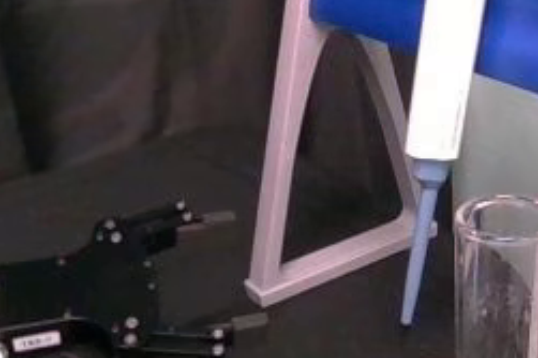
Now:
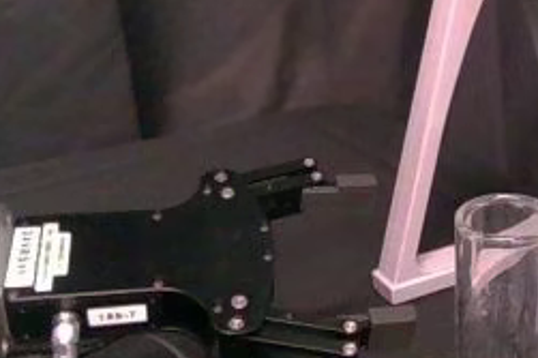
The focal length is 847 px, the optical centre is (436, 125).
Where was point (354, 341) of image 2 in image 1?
[222, 344]
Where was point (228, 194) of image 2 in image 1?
[116, 238]
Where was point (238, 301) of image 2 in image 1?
[131, 322]
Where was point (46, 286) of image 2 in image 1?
out of view
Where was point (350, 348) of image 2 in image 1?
[219, 349]
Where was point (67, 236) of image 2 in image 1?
out of view
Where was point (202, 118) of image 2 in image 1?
[86, 150]
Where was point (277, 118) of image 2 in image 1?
[156, 145]
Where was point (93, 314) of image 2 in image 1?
[17, 342]
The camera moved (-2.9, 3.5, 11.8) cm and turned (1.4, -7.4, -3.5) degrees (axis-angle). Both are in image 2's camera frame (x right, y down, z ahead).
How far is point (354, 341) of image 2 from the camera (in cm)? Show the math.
Match in image 1: (222, 344)
Lens distortion: small
With the camera's turn undone = (222, 344) rotated by (-1.4, 7.4, 3.5) degrees = (321, 351)
Disparity in x = 321 - 354 = -33 px
Pixels from centre = 321 - 436 = -115 px
Depth = (focal length * move right - pixels from centre * move ahead) / disparity = (847 * (-2.9) - (-115) * 11.8) / (-33) = (-2456.3 - (-1357)) / (-33) = -1099.3 / (-33) = 33.3 cm
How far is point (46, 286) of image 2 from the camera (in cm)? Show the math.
Match in image 1: out of view, so can't triangulate
Depth ~ 30.2 cm
